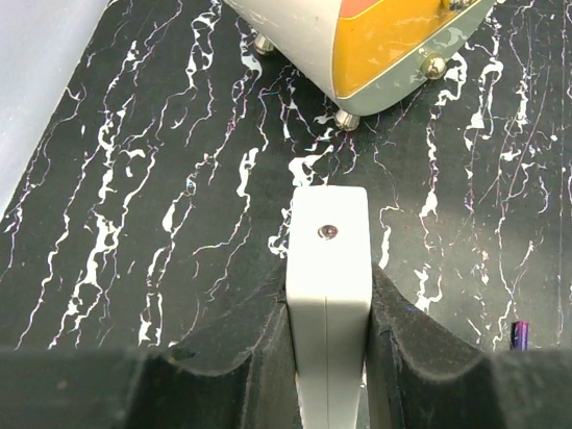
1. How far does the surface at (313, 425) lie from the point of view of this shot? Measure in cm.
15.1 centimetres.
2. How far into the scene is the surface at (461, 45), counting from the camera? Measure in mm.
433 millimetres.
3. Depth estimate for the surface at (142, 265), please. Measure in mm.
413 millimetres.
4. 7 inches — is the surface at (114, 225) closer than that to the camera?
No.
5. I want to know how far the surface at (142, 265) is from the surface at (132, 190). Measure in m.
0.075 metres.
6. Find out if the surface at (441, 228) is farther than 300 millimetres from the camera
Yes.
